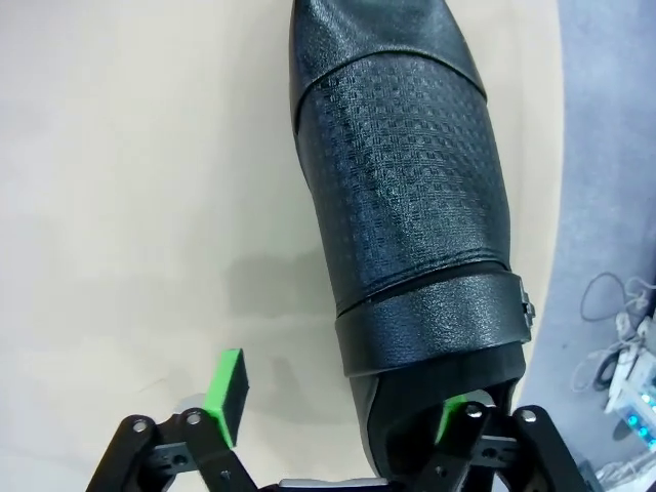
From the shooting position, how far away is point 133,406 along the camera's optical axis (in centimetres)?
21.5

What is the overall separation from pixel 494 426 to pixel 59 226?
220mm

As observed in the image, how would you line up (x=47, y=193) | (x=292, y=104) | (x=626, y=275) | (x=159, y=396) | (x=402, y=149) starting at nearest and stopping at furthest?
(x=402, y=149) → (x=292, y=104) → (x=47, y=193) → (x=159, y=396) → (x=626, y=275)

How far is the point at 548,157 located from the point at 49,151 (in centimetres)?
27.2

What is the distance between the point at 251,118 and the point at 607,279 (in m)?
1.677

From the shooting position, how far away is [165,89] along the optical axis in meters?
0.151

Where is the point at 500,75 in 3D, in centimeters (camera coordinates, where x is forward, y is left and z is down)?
(16.0, -8.8, -9.0)

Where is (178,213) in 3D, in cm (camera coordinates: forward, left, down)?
(17.3, 7.4, -1.9)

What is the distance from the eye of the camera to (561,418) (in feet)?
5.190

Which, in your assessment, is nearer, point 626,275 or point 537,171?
point 537,171

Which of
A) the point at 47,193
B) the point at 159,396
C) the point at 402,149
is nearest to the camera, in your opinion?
the point at 402,149

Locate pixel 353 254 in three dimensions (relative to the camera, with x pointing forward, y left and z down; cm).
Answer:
(12.0, -0.8, 0.1)

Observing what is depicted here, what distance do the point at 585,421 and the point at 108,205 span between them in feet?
7.936

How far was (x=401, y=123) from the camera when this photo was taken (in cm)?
11.5

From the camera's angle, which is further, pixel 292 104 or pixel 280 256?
pixel 280 256

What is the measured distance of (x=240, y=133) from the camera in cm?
16.2

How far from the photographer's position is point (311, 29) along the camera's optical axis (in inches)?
4.69

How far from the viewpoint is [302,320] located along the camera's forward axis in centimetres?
20.0

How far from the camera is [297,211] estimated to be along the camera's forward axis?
0.586ft

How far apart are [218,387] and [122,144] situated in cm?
12.5

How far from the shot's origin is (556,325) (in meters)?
1.324

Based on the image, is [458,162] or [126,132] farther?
[126,132]
